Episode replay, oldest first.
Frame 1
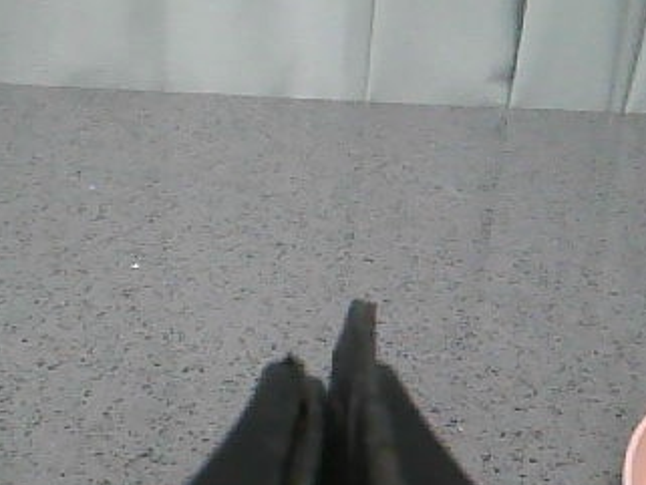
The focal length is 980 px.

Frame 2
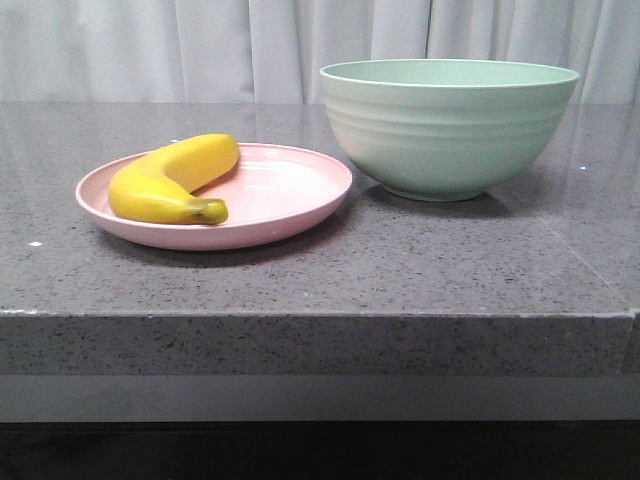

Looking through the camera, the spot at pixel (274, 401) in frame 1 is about 0.109 m away.
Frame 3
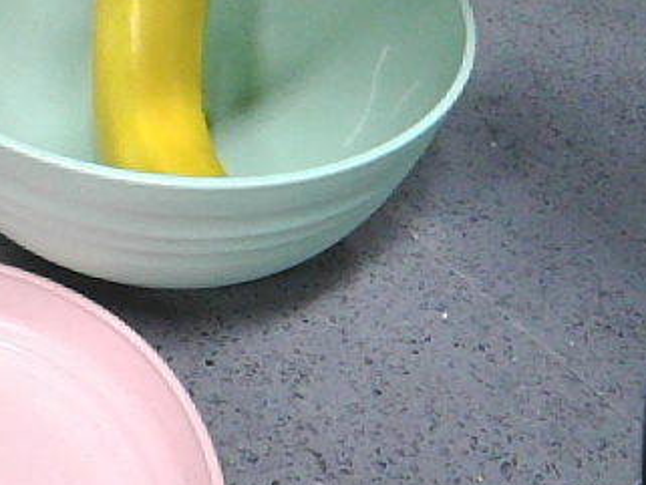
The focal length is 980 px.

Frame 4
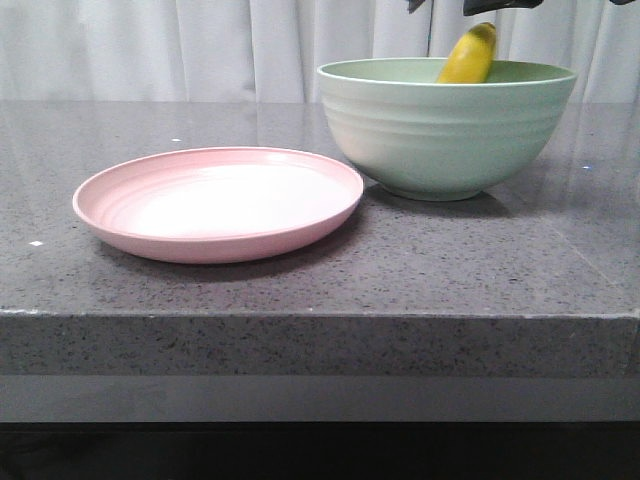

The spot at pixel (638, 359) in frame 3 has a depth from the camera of 0.368 m.
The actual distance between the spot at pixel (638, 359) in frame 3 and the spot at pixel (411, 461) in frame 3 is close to 0.104 m.
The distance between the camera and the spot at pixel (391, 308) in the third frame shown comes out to 0.365 m.
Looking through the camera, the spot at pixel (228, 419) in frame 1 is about 0.423 m away.
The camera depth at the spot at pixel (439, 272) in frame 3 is 0.382 m.
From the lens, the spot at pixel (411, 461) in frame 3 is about 0.322 m away.
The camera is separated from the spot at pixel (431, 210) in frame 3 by 0.406 m.
